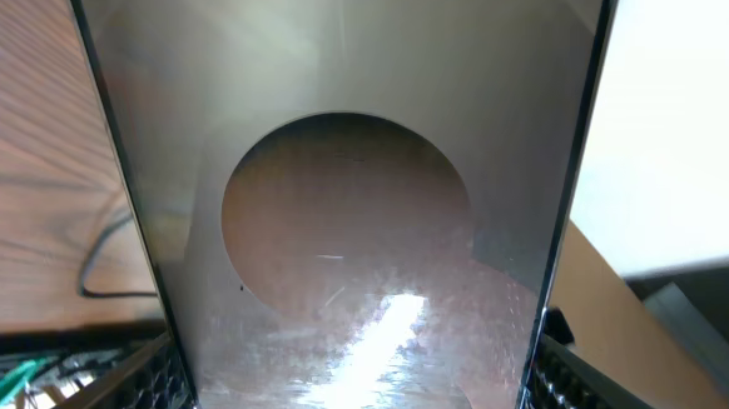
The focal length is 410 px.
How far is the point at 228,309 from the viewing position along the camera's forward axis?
0.081 metres

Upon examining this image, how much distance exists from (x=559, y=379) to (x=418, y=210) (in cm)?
4.1

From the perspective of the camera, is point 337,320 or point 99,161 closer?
point 337,320

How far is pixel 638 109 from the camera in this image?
56.8 cm

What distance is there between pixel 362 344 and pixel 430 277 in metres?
0.021

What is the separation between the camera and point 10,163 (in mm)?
231

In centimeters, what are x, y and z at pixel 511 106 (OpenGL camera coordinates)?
(2.3, 1.5, -6.3)

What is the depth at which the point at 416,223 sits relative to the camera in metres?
0.072

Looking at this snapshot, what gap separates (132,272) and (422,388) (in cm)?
40.7

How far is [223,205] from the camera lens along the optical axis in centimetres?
7.1

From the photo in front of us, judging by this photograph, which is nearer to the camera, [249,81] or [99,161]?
[249,81]

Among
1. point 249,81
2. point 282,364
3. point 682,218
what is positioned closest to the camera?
point 249,81

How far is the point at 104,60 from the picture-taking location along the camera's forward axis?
0.202 ft

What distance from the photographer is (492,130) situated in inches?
2.54

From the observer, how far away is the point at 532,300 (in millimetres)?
78

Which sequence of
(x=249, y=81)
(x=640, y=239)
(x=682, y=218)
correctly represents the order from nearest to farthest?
(x=249, y=81), (x=682, y=218), (x=640, y=239)

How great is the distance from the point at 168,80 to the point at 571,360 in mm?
85

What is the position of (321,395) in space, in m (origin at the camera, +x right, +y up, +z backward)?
(-0.010, -0.043, -0.090)

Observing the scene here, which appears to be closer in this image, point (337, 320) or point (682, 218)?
point (337, 320)

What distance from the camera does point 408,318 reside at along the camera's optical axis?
0.081 meters

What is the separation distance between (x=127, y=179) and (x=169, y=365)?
0.124 feet

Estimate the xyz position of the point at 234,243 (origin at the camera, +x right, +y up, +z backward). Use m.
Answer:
(-0.024, -0.007, -0.074)

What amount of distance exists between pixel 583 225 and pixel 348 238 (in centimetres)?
102.4
